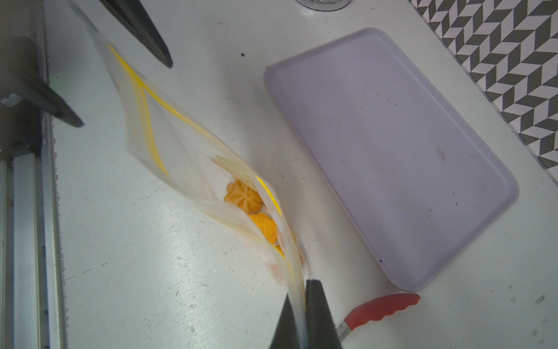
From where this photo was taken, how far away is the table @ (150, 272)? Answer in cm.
22.9 cm
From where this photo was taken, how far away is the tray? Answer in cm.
32.1 cm
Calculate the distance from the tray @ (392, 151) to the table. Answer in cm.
37.4 cm
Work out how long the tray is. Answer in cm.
40.2 cm
